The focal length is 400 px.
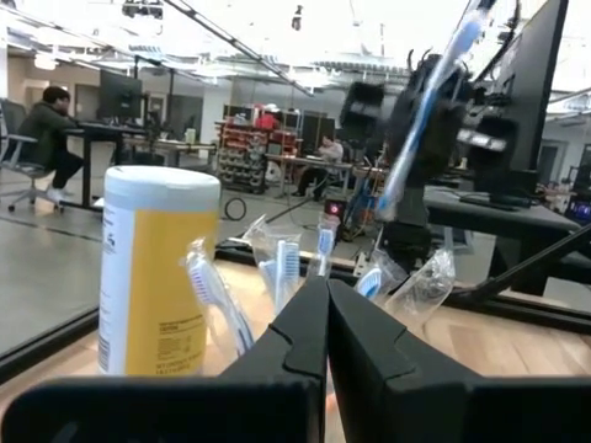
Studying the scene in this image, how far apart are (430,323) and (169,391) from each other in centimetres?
52.3

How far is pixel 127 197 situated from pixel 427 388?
0.31 m

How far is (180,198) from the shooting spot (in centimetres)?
32.4

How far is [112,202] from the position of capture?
32.6 cm

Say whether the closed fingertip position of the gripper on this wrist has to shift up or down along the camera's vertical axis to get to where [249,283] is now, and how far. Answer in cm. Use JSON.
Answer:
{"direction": "down", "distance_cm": 6.7}

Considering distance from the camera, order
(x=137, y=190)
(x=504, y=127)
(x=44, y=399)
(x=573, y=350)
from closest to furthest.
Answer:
1. (x=44, y=399)
2. (x=137, y=190)
3. (x=504, y=127)
4. (x=573, y=350)

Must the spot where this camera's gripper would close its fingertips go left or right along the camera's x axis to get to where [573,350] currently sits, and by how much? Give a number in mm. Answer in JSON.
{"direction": "right", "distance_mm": 327}

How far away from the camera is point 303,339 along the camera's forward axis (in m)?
0.07

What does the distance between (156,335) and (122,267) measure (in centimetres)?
6.6

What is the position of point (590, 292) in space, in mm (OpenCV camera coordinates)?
(489, 118, 663)

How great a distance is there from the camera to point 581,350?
0.48 metres

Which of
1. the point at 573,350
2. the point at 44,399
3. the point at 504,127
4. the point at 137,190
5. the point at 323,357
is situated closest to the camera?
the point at 44,399

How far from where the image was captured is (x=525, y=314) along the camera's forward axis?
0.56 m

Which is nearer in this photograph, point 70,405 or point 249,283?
point 70,405

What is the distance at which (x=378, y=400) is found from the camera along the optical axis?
0.06m

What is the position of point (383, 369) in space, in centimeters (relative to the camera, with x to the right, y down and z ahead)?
(1.3, 2.3, 6.1)

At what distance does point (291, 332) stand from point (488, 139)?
0.40m

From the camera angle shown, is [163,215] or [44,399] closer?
[44,399]

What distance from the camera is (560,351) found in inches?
18.71

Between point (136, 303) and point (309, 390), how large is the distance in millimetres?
341

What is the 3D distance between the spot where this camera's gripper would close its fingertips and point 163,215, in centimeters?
24.8

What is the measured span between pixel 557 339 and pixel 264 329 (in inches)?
14.63

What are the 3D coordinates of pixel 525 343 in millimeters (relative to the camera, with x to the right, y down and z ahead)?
(279, 149, 484)

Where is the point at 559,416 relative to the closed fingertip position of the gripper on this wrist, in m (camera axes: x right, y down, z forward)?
(0.016, -0.002, -0.074)

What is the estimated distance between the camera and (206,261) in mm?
252

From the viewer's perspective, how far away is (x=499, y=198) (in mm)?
1003

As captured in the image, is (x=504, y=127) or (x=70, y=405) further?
(x=504, y=127)
